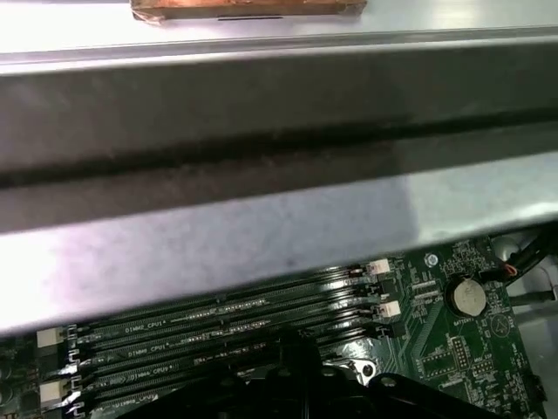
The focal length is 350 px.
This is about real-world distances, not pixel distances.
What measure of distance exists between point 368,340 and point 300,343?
0.182ft

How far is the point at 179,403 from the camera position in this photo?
0.089 m

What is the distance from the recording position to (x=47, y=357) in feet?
0.445

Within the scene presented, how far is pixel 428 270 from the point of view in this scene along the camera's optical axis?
0.193m

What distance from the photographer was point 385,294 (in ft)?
0.552

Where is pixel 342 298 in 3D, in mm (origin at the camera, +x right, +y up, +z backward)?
(33, -43, -177)

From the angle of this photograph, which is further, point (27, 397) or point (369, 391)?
point (27, 397)

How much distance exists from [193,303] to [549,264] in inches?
9.10

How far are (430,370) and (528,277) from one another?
0.102 meters

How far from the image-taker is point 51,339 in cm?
13.6

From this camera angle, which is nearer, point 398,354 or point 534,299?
point 398,354

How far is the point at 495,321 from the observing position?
0.636 feet

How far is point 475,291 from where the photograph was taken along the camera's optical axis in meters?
0.189

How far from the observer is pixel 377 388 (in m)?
0.105

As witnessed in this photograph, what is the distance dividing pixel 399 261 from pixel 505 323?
0.236 feet

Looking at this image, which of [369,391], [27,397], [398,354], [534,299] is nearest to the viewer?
[369,391]

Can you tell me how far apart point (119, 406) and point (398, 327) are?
0.132 meters

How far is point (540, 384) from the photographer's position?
7.38 inches

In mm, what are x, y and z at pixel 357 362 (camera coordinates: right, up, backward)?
(40, -75, -173)

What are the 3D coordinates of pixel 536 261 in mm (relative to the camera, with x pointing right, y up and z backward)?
(163, -30, -214)

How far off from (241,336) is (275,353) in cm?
1.8

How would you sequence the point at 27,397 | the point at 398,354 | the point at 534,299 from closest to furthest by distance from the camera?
the point at 27,397 → the point at 398,354 → the point at 534,299
